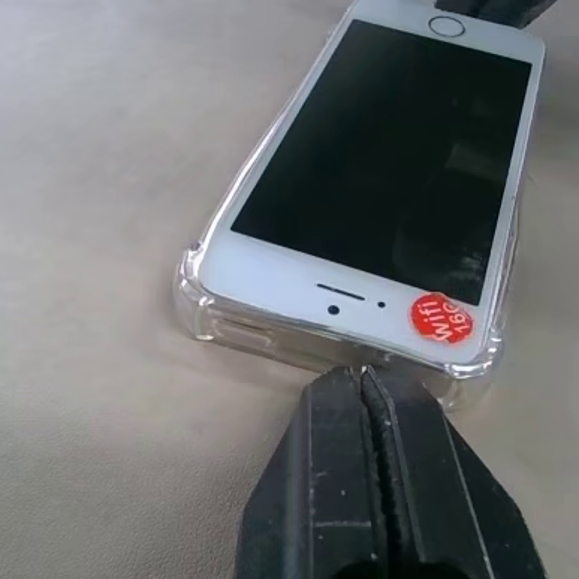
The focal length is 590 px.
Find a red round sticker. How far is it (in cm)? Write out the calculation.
Location: (439, 319)
Endpoints: (413, 301), (464, 340)
Size in pixels = sqrt((464 - 413)^2 + (340 - 301)^2) = 64 px
True size ≈ 1.2 cm
Distance from the camera = focal length * true size / size in pixels = 590 * 1.2 / 64 = 11.1 cm
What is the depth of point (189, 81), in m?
0.158
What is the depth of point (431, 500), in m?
0.061
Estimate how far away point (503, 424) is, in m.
0.108
